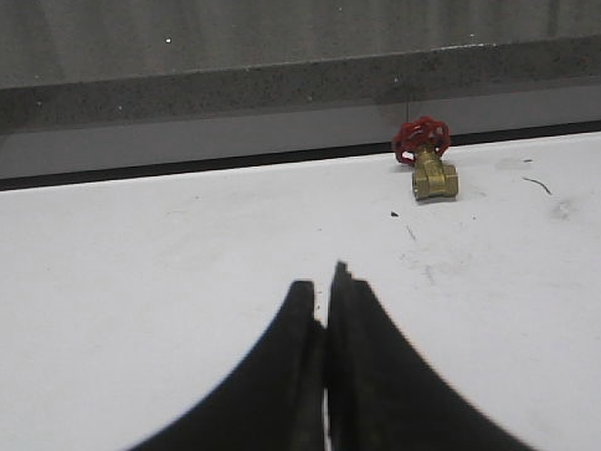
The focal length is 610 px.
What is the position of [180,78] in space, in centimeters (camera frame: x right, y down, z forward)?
(-10.4, -12.8, 53.1)

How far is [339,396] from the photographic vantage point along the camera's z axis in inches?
3.78

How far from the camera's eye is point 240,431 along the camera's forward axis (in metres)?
0.070

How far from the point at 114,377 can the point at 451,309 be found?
20.1 centimetres

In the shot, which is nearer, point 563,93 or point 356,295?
point 356,295

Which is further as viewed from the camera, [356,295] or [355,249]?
[355,249]

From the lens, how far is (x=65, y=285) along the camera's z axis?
0.440 metres

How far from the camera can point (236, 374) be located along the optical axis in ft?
0.281

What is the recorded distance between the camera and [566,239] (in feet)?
1.397

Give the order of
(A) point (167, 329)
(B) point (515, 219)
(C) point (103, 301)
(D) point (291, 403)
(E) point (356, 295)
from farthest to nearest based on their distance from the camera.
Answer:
(B) point (515, 219), (C) point (103, 301), (A) point (167, 329), (E) point (356, 295), (D) point (291, 403)

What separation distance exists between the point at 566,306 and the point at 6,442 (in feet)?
1.043

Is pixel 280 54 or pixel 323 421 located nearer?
pixel 323 421

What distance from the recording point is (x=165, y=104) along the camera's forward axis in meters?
0.545

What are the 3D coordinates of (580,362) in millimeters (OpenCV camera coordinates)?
(151, 74, 329)

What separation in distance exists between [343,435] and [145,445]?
31mm

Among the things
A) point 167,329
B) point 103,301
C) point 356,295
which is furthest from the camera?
point 103,301

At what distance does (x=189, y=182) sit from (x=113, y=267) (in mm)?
133

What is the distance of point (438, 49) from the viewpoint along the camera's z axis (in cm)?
52.4

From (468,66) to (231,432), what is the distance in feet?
1.685

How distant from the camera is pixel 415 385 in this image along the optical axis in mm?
81

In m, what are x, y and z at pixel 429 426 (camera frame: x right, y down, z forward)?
(0.015, 0.023, 0.070)

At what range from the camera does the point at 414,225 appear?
462 mm

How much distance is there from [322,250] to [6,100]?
31.2cm
